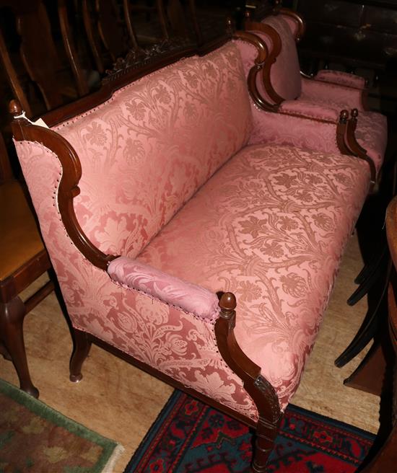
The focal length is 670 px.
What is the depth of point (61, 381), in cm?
271.3
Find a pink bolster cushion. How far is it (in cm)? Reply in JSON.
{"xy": [165, 288], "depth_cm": 206.4}
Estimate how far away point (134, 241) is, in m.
2.376
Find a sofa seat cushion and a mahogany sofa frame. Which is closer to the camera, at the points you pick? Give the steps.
Sofa seat cushion: pixel (269, 246), depth ≈ 248.1 cm
Mahogany sofa frame: pixel (99, 259), depth ≈ 218.2 cm
Depths: 218.2 < 248.1
Closer: mahogany sofa frame
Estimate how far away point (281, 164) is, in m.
3.048
